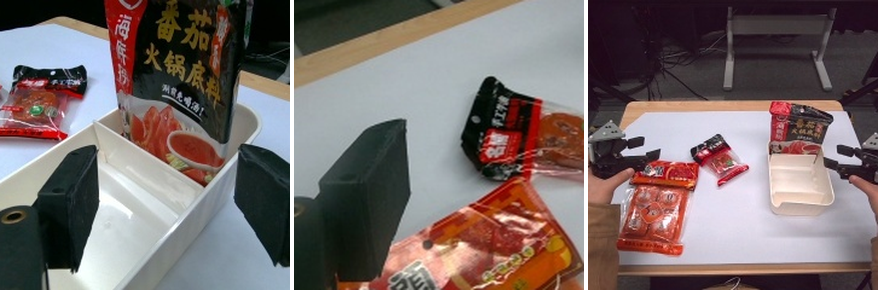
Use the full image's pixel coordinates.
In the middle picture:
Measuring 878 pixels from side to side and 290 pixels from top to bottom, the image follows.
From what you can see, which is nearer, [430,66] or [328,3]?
[430,66]

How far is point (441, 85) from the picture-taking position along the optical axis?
0.380 m

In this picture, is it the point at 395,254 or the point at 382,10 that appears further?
the point at 382,10

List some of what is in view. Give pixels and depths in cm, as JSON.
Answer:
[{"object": "small red-and-black sachet", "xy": [532, 139], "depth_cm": 29.9}]

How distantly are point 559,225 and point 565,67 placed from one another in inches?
8.59

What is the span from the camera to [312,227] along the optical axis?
0.069 m

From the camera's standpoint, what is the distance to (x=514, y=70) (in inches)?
15.52

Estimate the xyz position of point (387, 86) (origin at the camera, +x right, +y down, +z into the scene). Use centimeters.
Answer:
(-5.3, -6.1, 38.0)

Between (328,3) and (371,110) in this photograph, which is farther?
(328,3)

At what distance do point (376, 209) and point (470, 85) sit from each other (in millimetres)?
313

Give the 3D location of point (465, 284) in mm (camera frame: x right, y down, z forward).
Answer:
(18, 94, 227)

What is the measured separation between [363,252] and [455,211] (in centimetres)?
20.3

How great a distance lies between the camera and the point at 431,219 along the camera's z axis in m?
0.272

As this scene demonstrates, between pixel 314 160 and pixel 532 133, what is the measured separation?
0.194 meters

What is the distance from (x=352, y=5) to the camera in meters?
1.828

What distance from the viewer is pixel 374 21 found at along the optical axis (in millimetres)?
1732

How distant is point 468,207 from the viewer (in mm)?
266

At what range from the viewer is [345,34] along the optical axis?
1.662 metres
